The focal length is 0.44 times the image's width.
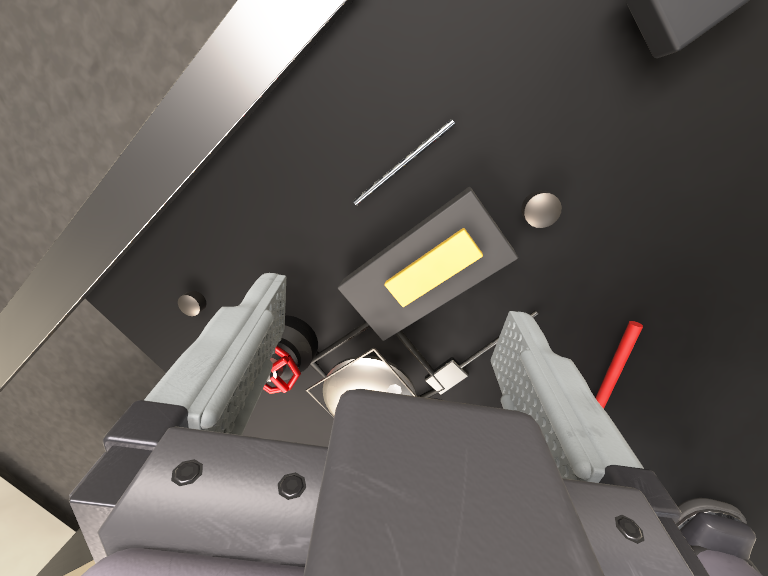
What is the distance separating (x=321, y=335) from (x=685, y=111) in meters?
0.52

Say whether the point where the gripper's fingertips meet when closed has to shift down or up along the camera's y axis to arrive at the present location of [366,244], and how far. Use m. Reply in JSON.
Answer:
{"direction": "up", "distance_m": 0.073}

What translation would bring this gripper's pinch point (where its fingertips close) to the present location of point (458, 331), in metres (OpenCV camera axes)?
(0.102, 0.048, 0.356)

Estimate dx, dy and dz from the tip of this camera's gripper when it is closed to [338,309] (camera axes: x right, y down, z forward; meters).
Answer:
(-0.072, 0.018, 0.373)

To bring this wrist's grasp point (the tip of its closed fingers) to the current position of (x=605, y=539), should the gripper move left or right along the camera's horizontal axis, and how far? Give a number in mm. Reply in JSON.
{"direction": "right", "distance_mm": 34}

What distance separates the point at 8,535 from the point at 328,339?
105.08 inches

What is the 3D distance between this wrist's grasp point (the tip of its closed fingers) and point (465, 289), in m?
0.31

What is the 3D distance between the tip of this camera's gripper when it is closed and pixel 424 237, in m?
0.29

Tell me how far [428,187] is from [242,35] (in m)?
0.26

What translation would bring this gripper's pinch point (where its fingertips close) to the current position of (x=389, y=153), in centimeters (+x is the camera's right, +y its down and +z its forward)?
(0.2, -17.6, 27.4)

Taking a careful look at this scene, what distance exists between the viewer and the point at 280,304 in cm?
14.4

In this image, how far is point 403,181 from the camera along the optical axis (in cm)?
44.3

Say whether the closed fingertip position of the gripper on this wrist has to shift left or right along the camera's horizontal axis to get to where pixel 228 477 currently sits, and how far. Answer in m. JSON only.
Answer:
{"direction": "left", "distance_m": 0.031}

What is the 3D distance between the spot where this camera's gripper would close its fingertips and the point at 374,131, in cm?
33.4

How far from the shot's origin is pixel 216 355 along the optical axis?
10.0cm

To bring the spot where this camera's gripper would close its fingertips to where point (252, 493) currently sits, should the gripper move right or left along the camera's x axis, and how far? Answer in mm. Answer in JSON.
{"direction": "left", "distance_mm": 26}

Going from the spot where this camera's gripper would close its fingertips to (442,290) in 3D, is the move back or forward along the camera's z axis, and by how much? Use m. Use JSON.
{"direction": "forward", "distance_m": 0.299}

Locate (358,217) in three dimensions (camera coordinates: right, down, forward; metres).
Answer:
(-0.033, -0.092, 0.470)

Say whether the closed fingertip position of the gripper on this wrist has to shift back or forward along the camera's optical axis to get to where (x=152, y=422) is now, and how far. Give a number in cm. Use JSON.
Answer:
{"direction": "back", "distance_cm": 8.0}

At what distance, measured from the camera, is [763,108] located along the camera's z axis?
1.178 feet
